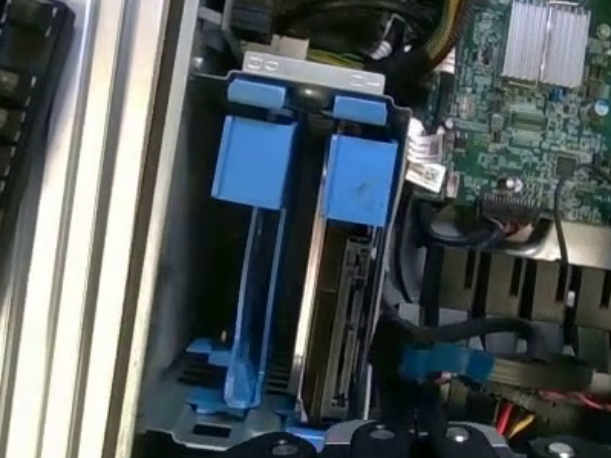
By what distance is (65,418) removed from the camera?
366 millimetres

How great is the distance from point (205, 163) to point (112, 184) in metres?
0.166

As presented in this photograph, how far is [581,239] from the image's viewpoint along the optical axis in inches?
13.16

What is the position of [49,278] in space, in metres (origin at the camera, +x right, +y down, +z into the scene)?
(-0.145, 0.028, 0.359)

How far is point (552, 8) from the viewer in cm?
31.1

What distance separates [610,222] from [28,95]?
0.322 m

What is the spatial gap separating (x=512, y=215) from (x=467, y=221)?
0.080 feet

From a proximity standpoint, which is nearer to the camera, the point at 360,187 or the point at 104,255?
the point at 360,187

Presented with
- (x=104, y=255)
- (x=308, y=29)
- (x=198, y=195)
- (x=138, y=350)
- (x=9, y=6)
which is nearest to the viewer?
(x=138, y=350)

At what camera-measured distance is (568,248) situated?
335 mm

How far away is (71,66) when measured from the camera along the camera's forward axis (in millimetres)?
349

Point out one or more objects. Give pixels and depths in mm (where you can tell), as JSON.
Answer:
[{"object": "disk", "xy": [340, 323], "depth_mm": 198}, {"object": "bench", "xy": [118, 62], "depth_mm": 349}, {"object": "cables", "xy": [454, 363]}]

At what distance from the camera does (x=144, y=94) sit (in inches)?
13.79

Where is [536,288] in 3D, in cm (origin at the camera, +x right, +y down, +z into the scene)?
(9.9, 2.6, 25.2)

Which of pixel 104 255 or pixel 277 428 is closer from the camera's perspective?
pixel 277 428

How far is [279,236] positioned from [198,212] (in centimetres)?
3.0

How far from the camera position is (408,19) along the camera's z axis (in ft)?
0.810

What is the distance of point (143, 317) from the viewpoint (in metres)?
0.178
